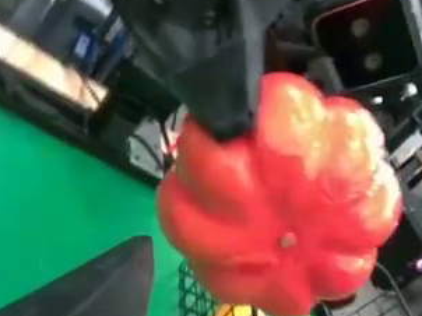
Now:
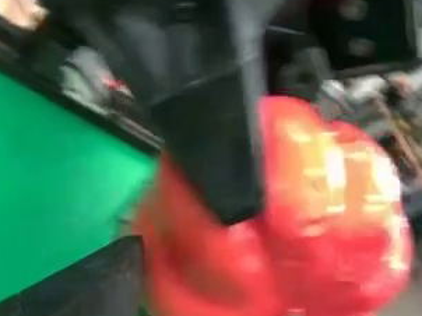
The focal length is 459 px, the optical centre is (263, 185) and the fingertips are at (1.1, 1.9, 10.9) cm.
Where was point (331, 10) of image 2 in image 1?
[342, 33]
